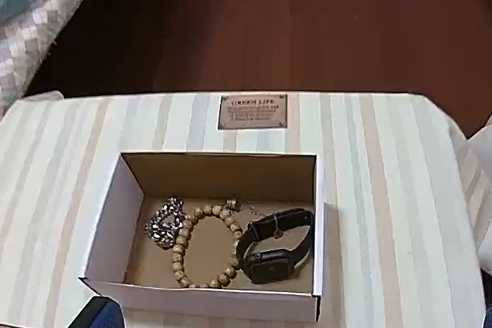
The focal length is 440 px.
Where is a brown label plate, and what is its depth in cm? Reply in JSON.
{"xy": [253, 109], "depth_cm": 47.5}
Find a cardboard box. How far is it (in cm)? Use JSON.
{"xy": [127, 269], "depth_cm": 37.1}
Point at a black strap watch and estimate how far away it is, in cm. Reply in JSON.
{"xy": [276, 265], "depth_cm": 34.6}
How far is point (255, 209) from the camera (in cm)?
40.4
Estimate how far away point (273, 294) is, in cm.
28.7
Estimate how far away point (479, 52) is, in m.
1.22
